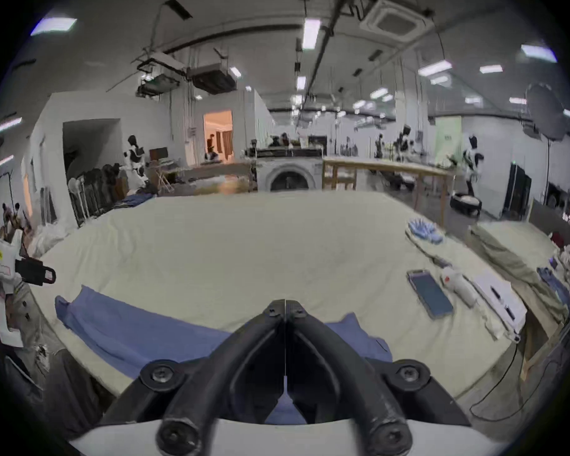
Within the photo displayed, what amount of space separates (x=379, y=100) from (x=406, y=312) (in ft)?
28.117

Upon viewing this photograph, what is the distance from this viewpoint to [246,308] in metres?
0.305

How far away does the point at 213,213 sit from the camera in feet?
2.580

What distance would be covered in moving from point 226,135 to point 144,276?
666.5 centimetres

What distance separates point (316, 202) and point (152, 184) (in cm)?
387.2

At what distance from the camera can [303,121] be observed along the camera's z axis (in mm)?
6553

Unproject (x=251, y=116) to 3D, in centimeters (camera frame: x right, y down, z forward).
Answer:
(-118.9, -389.2, 535.3)

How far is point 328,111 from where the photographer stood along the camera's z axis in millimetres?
6244

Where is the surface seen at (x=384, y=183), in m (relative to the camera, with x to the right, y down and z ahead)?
(2.756, -1.221, 4.339)

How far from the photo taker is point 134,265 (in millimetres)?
390

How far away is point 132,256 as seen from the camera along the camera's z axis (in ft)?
1.406

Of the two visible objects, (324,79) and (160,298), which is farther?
(324,79)

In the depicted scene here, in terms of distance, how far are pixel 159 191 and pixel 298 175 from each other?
14.101ft

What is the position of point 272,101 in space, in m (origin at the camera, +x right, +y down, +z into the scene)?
(-0.513, -5.257, 6.150)

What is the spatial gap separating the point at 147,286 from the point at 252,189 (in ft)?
5.256

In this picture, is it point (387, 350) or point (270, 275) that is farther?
point (270, 275)

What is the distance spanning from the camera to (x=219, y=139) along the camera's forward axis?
5801 millimetres

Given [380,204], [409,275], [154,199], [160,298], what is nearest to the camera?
[160,298]

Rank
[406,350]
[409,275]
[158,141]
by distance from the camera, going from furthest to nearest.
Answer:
[158,141]
[409,275]
[406,350]

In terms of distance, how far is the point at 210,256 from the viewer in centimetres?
45.9

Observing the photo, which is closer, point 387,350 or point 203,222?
point 387,350

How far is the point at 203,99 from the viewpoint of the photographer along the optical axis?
4.886 meters

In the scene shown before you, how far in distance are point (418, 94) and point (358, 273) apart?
7.422m
